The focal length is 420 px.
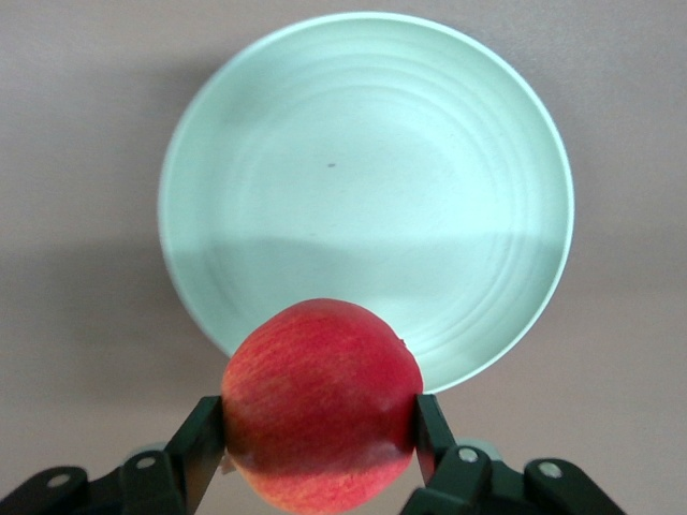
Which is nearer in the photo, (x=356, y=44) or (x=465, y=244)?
(x=356, y=44)

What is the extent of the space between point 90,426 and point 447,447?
0.33m

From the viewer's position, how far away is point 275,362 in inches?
5.98

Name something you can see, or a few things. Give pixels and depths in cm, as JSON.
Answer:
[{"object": "pale green plate", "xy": [364, 193], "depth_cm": 24.5}, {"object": "red-yellow apple", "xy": [322, 396], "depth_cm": 14.4}]

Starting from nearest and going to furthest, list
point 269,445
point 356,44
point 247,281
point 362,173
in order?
1. point 269,445
2. point 356,44
3. point 362,173
4. point 247,281

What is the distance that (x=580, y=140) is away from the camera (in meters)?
0.23

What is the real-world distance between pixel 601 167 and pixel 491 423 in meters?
0.20

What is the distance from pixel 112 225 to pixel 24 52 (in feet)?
0.34

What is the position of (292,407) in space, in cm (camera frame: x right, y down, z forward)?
(-1.9, 5.1, 14.3)

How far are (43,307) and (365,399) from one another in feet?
0.85

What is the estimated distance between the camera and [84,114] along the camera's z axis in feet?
0.77

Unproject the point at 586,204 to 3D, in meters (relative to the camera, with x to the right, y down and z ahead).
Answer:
(0.142, -0.032, 0.244)

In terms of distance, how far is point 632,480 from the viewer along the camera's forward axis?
327 mm

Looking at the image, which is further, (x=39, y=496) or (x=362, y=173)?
(x=362, y=173)

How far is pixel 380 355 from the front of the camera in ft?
0.51

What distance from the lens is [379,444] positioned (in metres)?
0.15

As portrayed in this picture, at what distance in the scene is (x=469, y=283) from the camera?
26.2cm

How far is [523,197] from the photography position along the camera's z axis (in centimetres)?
23.7
